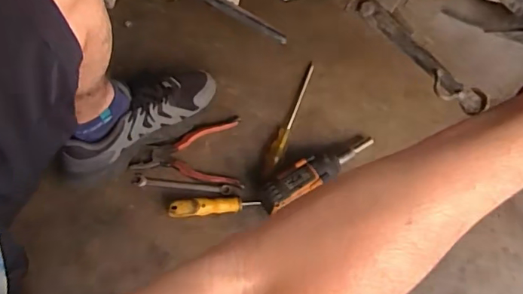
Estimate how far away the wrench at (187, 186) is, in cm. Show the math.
Edges: (133, 180), (239, 190)
True size across the line of sight ~ 17.2 cm
Size in pixels = sqrt((239 - 133)**2 + (190 - 180)**2) = 106 px
Focal length ~ 480 px
Depth = focal length * true size / size in pixels = 480 * 17.2 / 106 = 77.9 cm
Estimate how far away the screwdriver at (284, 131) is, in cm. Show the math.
Edges: (313, 69), (261, 175)
True size across the line of sight ~ 20.2 cm
Size in pixels = sqrt((313 - 261)**2 + (175 - 69)**2) = 118 px
Depth = focal length * true size / size in pixels = 480 * 20.2 / 118 = 82.2 cm
